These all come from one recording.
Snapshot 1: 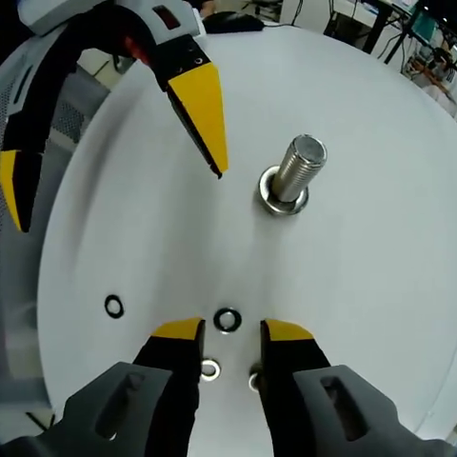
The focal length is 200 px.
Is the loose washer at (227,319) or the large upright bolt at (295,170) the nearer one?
the large upright bolt

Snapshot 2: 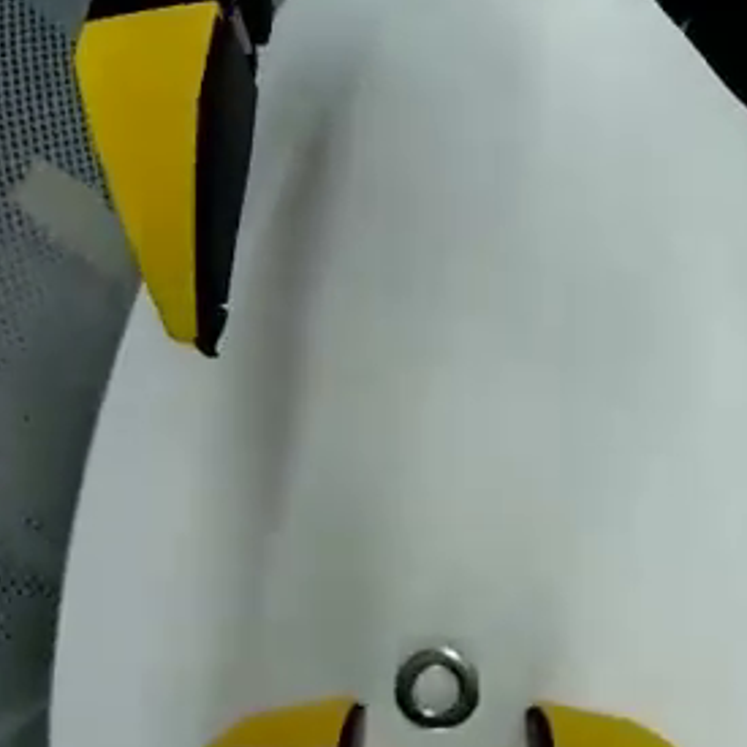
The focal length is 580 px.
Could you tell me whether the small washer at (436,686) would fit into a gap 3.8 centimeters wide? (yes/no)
yes

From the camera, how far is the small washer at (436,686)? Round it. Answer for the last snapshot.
13 centimeters

